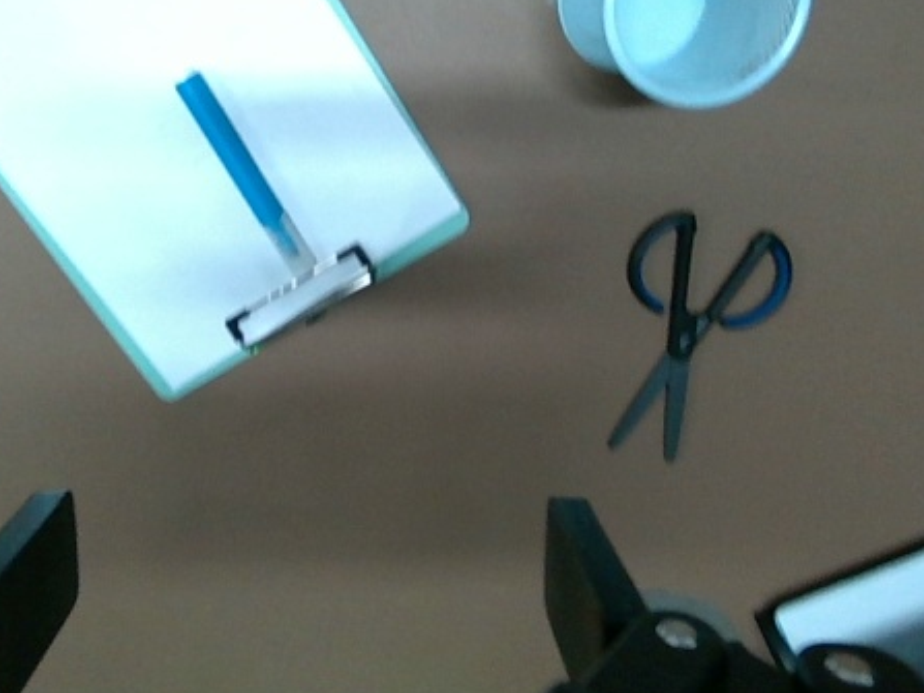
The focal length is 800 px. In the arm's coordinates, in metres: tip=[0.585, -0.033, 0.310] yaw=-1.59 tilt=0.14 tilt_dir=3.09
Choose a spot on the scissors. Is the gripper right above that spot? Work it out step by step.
Scissors: at (683, 334)
Spot straight below the gripper: (348, 196)
Offset right in the picture ≈ 0.203 m
Offset up in the picture ≈ -0.089 m
Picture right, in the arm's axes = (cos(yaw), sin(yaw)) = (cos(-1.59), sin(-1.59)) = (-0.019, -1.000)
Picture up, in the arm's axes = (-sin(yaw), cos(yaw)) = (1.000, -0.019)
Move = offset right × picture right + offset up × picture up = 0.203 × (-0.019, -1.000) + (-0.089) × (1.000, -0.019) = (-0.093, -0.201) m
Goal = tip + move = (0.585, -0.033) + (-0.093, -0.201) = (0.492, -0.234) m
Length of the move = √((-0.093)² + (-0.201)²) = 0.221 m
Lined up (within 0.02 m)? 0.221 ≥ 0.02, so no
